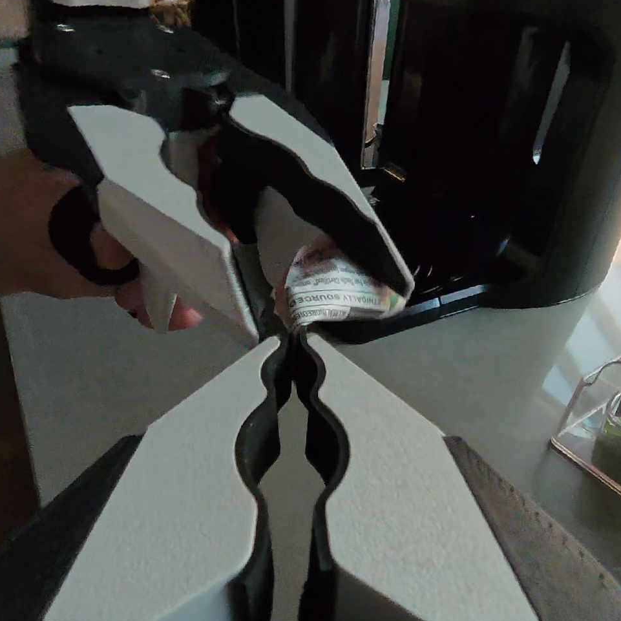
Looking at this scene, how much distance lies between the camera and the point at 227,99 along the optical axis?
21.4 cm

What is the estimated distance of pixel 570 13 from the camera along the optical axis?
0.33 m

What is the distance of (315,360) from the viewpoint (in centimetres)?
11.8

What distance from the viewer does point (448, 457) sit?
0.09 metres

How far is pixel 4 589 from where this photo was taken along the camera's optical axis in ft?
0.20

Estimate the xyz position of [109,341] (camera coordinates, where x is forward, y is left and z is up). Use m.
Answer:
(0.379, 0.149, -0.028)

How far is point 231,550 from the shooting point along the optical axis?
0.07 m

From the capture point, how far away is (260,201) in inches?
8.19

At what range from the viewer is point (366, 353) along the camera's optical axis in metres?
0.38

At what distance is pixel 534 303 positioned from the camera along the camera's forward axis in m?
0.43
